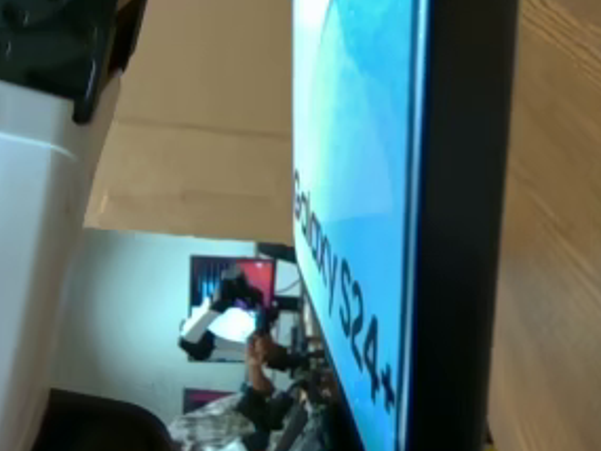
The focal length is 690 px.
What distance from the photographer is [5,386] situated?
0.268 meters

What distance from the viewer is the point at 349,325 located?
7.6 centimetres

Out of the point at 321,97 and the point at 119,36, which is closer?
the point at 321,97

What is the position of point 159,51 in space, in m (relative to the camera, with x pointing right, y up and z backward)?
(-0.164, 0.206, -0.822)

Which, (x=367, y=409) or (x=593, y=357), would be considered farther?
(x=593, y=357)

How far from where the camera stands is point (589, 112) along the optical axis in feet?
1.732

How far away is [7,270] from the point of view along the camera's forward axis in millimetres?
247

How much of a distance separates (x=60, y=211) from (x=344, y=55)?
7.42 inches

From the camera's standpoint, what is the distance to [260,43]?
32.05 inches

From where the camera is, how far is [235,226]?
925mm

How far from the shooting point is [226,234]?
3.044 feet

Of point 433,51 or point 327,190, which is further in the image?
point 327,190

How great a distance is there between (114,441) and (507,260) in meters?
0.464

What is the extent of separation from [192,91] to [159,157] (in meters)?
0.098

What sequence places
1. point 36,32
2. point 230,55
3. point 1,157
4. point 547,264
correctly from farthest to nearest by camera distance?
point 230,55 > point 547,264 > point 1,157 > point 36,32

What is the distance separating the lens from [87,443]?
13.13 inches

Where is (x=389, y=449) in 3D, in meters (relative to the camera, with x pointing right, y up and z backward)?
(0.008, -0.020, -0.061)

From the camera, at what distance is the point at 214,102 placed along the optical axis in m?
0.849

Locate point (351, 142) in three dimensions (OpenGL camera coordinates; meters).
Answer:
(0.005, 0.009, -0.071)

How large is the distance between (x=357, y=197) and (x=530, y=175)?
0.614m

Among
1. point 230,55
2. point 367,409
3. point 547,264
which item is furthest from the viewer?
point 230,55

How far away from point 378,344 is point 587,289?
1.657 ft

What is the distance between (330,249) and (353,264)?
0.014 meters
